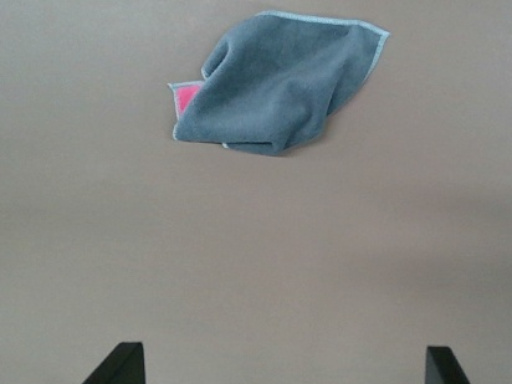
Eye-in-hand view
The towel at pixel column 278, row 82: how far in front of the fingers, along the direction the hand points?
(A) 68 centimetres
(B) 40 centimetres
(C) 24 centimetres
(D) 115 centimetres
B
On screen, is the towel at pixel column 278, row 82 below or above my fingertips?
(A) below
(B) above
B
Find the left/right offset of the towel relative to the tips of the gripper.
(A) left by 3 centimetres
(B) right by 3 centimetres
A
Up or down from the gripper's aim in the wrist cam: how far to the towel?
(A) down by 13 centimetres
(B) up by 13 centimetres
B
